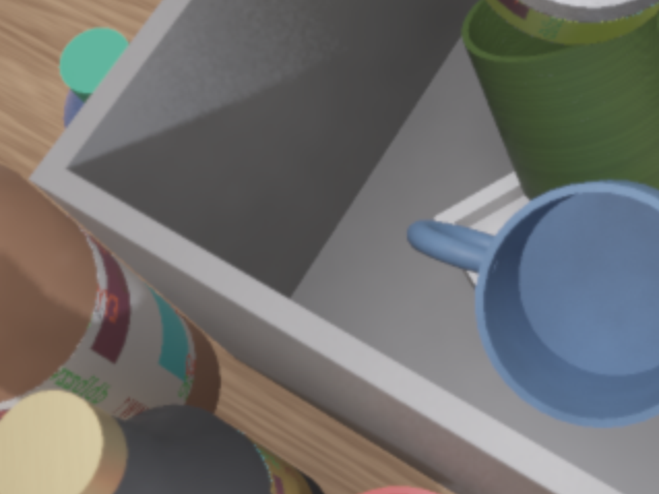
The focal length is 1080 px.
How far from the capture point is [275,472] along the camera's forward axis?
0.397 m

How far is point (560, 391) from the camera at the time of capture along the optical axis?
39.8 cm

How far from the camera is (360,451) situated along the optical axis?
0.497m

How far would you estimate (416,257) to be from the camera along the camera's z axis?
0.520 meters

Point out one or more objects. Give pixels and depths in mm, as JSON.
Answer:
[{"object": "mug", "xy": [604, 98], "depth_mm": 418}]

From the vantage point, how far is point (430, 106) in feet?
1.789

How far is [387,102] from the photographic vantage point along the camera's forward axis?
1.677ft

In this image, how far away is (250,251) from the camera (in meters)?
0.460
